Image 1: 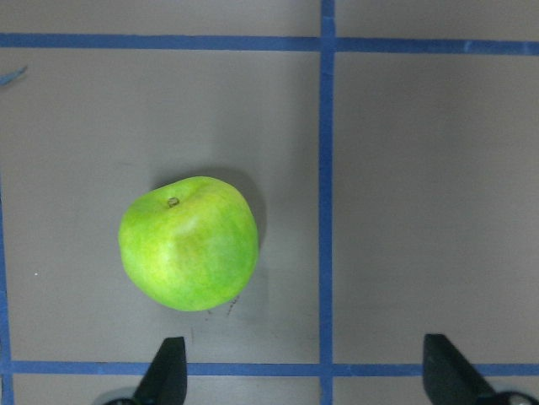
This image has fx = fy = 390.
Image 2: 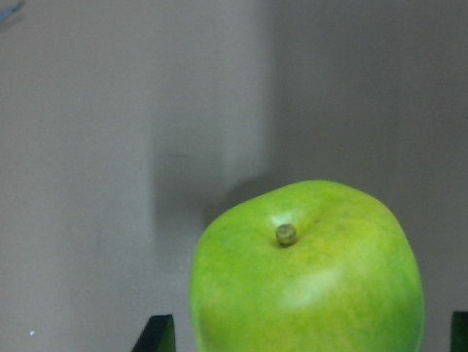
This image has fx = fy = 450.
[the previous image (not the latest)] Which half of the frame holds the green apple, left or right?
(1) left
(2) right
1
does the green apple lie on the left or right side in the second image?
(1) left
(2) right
2
